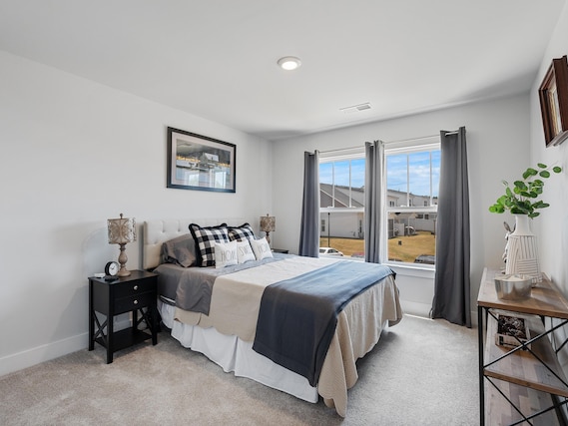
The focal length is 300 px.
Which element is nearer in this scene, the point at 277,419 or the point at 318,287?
the point at 277,419

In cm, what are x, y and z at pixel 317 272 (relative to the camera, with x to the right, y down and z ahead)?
(32, 58, 288)

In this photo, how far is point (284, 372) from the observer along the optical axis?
216 centimetres

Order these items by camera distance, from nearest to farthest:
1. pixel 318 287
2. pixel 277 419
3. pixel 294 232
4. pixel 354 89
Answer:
pixel 277 419, pixel 318 287, pixel 354 89, pixel 294 232

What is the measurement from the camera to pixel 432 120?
386cm

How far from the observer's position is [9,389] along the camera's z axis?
209cm

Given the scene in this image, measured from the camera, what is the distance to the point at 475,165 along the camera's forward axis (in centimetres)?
359

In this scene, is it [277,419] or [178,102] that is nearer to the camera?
[277,419]

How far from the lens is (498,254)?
346 cm

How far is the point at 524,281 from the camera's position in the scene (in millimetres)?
1617

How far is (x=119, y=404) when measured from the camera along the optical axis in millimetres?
1963

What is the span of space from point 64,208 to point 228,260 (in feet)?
5.30

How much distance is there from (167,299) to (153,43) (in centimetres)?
234

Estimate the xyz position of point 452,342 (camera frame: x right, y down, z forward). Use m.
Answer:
(1.68, 1.29, 3.04)

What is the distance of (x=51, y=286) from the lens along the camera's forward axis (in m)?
2.58

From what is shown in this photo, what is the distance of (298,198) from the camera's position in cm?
498

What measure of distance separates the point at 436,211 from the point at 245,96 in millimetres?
2771

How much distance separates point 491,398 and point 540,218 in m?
1.79

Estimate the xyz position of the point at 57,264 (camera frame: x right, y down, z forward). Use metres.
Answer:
(-2.07, 0.47, 2.61)

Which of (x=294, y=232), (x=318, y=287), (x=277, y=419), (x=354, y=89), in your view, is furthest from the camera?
(x=294, y=232)

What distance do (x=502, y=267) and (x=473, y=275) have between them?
53 cm

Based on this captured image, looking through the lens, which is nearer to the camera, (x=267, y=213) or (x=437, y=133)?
(x=437, y=133)

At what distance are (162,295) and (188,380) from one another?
106 cm
